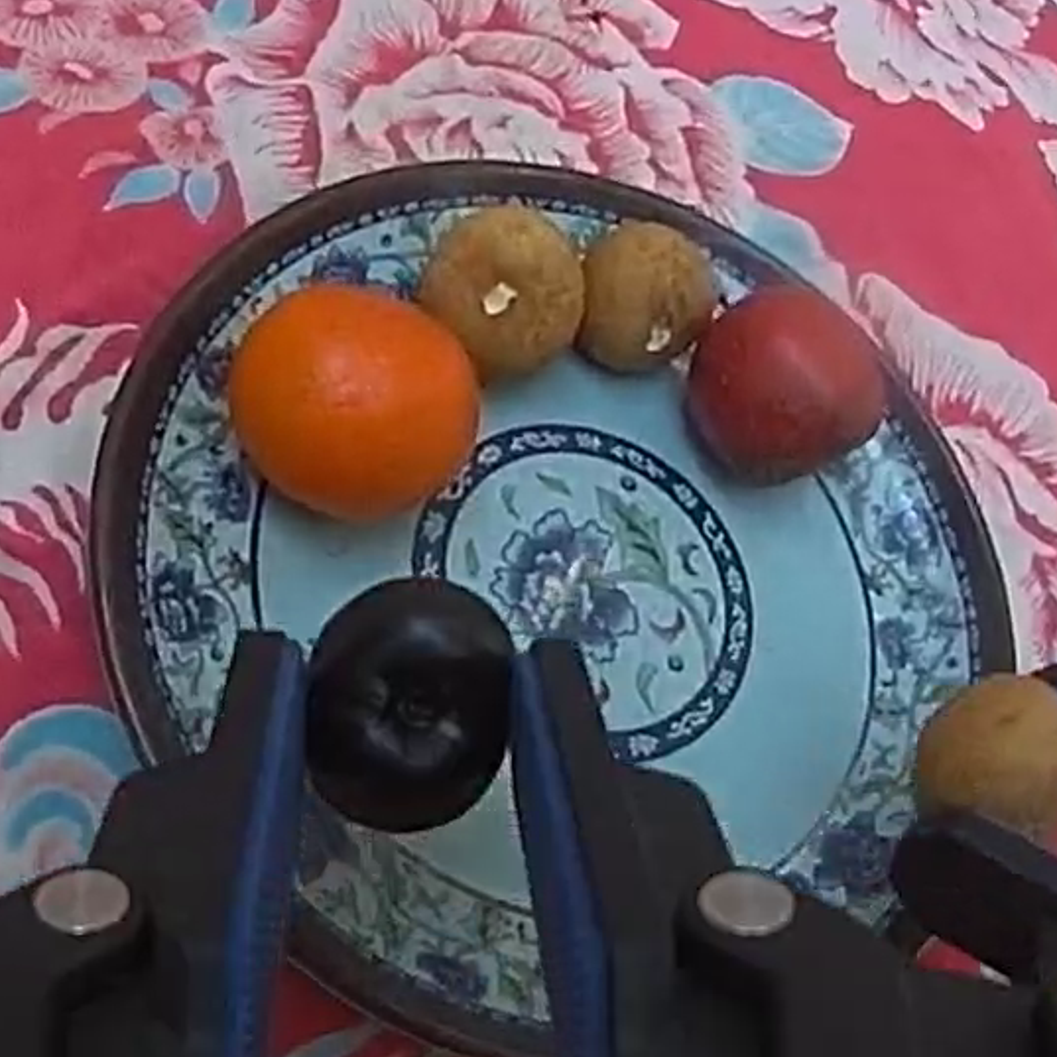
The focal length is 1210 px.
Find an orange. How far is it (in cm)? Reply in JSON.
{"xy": [351, 396], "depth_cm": 15.8}
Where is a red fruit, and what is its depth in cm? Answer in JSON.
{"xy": [790, 388], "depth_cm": 18.2}
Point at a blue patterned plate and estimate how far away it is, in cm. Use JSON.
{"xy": [766, 646], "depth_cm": 18.3}
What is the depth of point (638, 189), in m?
0.216
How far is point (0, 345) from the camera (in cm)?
17.7
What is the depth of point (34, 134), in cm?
20.2
